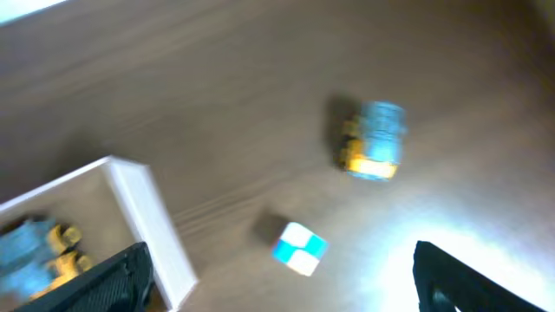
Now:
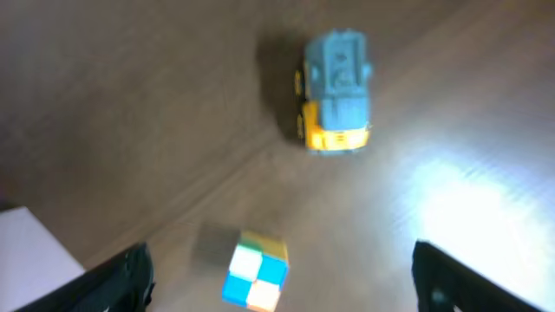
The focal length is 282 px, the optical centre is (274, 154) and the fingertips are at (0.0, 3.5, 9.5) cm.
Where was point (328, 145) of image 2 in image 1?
[365, 169]
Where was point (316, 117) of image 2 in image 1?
[361, 149]
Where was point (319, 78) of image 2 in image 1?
[365, 124]
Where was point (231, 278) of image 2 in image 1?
[281, 243]
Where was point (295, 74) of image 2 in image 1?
[344, 122]
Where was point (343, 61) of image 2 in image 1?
[386, 119]
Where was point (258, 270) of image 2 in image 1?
[305, 243]
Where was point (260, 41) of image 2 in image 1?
[329, 99]
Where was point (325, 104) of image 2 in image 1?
[369, 141]
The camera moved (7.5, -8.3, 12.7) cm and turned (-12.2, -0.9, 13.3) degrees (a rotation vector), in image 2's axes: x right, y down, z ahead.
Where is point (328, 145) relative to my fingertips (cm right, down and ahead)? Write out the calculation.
Match in image 1: (365, 169)
Lens distortion: small
Without the rotation = (365, 169) rotated by (12.2, 0.9, -13.3) degrees = (366, 86)
Shift in y = 86 - 145 = -59 px
Pixels from centre = 86 - 154 = -68 px
Depth = (focal length * move down - pixels from centre * move ahead) / shift = (282 * (-8.3) - (-68) * 12.7) / (-59) = (-2340.6 - (-863.6)) / (-59) = -1477 / (-59) = 25.0 cm
Right of the camera = (x - centre x) * depth / focal length = (328 - 274) * 25.0 / 282 = 4.8 cm
Down from the camera = (y - centre y) * depth / focal length = (145 - 154) * 25.0 / 282 = -0.8 cm
From the fingertips = (right, down, depth) - fingertips = (4.8, -0.8, 25.0) - (0.0, 3.5, 9.5) = (4.8, -4.3, 15.5) cm
Between the fingers? no
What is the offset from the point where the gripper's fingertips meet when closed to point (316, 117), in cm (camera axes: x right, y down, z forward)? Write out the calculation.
Match in image 1: (361, 149)
Lens distortion: small
Without the rotation = (361, 149) rotated by (12.2, 0.9, -13.3) degrees = (358, 67)
Shift in y = 67 - 117 = -50 px
Pixels from centre = 67 - 154 = -87 px
Depth = (focal length * move down - pixels from centre * move ahead) / shift = (282 * (-8.3) - (-87) * 12.7) / (-50) = (-2340.6 - (-1104.9)) / (-50) = -1235.7 / (-50) = 24.7 cm
Right of the camera = (x - centre x) * depth / focal length = (316 - 274) * 24.7 / 282 = 3.7 cm
Down from the camera = (y - centre y) * depth / focal length = (117 - 154) * 24.7 / 282 = -3.2 cm
From the fingertips = (right, down, depth) - fingertips = (3.7, -3.2, 24.7) - (0.0, 3.5, 9.5) = (3.7, -6.7, 15.2) cm
Between the fingers? no
